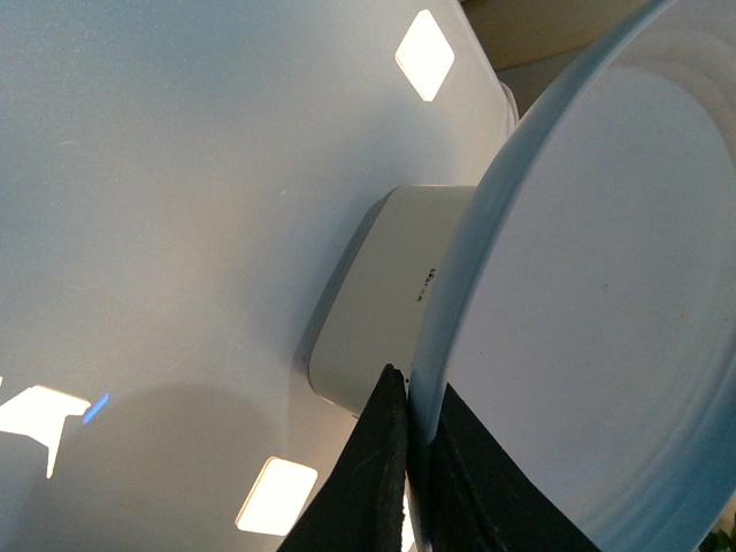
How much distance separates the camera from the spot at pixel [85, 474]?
33.8cm.
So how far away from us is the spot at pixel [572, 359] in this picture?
14.5cm.
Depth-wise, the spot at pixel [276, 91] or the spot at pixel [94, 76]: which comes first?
The spot at pixel [94, 76].
